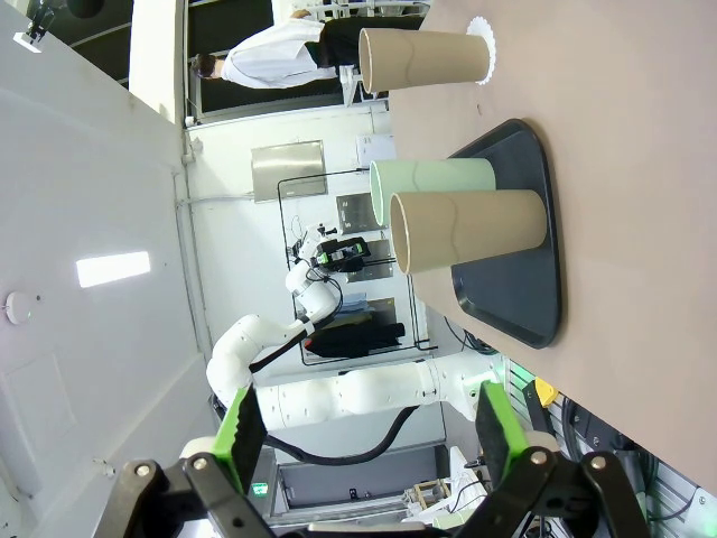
1. Depth difference? the spot at pixel (211, 253) vs. the spot at pixel (569, 481). Round it.
Approximately 14 ft.
2. How much distance separates the camera from the spot at pixel (20, 228)? Round it.
Approximately 5 ft.
3. Which is the closer of the two, the spot at pixel (338, 157) or the spot at pixel (80, 243)?
The spot at pixel (80, 243).
